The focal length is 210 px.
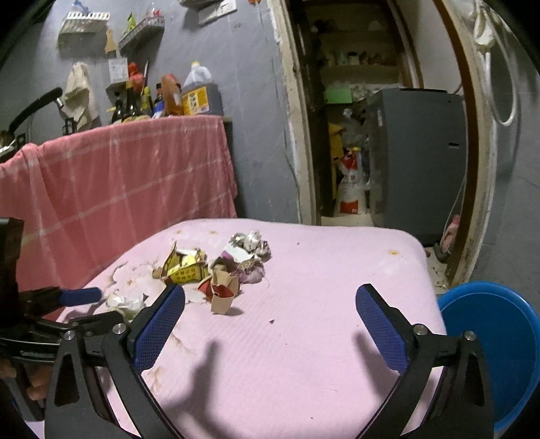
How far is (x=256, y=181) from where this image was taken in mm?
740

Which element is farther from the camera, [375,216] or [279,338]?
[375,216]

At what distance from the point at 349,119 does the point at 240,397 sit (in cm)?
168.5

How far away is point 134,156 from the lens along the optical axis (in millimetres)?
342

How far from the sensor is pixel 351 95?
1.369m

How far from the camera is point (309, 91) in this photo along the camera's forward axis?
121.7cm

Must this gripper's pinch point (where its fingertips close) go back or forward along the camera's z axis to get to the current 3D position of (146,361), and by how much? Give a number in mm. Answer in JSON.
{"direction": "back", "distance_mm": 68}

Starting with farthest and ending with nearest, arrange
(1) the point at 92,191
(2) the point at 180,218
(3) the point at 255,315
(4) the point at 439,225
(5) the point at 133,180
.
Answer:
(4) the point at 439,225, (2) the point at 180,218, (5) the point at 133,180, (1) the point at 92,191, (3) the point at 255,315

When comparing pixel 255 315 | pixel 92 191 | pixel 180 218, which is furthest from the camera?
pixel 180 218

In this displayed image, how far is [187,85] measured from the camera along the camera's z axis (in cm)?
58.0

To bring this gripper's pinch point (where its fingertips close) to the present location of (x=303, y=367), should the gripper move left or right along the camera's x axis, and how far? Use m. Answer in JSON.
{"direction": "right", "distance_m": 0.023}

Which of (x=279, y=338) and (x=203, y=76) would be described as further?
(x=203, y=76)

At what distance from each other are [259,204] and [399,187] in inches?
27.54

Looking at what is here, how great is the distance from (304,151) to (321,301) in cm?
57.1

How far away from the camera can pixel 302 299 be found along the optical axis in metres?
0.181

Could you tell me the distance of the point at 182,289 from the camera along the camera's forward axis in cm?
10.9

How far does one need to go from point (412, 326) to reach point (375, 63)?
2.082m

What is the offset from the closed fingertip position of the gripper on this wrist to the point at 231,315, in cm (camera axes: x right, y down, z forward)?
(-3.4, 4.3, 4.0)

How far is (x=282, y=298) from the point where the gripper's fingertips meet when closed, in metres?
0.069

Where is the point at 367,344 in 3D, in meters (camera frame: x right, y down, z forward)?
(0.073, 0.087, 0.120)

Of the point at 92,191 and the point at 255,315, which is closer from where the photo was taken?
the point at 255,315

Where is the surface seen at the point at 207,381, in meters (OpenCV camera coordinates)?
(-0.041, 0.105, 0.106)

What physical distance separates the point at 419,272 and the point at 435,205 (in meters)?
0.978

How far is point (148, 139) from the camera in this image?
365mm

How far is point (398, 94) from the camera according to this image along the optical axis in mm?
676

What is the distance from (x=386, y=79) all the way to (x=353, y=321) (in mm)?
2026

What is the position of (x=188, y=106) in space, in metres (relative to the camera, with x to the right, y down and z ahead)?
(-0.279, -0.416, 0.604)
